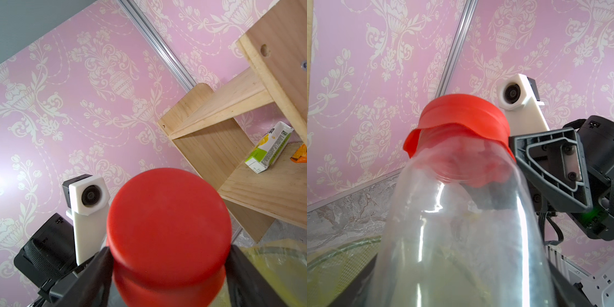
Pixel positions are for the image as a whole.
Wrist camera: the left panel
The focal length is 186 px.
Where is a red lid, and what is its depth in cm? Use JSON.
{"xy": [168, 226], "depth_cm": 8.2}
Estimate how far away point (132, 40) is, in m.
0.703
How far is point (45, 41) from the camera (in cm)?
62.1
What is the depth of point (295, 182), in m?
0.371
